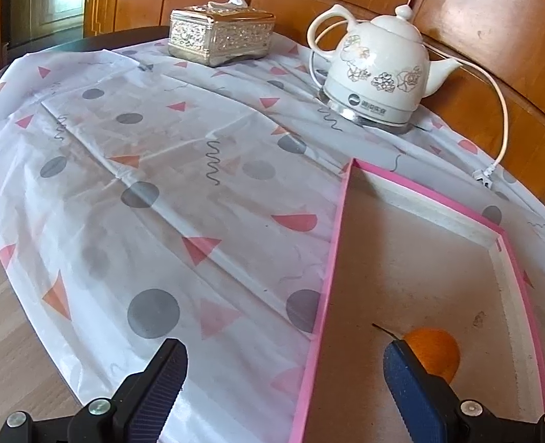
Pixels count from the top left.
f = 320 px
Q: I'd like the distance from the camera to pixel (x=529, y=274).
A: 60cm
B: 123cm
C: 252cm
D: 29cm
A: D
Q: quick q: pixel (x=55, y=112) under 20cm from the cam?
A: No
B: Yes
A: A
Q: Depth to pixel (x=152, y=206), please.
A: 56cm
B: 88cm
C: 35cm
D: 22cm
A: D
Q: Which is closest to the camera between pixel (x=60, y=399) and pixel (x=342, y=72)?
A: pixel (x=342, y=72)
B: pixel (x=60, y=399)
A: B
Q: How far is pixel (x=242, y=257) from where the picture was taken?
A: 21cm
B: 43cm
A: A
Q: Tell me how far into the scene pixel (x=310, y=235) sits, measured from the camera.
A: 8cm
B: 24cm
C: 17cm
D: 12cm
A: B
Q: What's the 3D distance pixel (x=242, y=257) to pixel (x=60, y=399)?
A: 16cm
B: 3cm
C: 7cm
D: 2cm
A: A
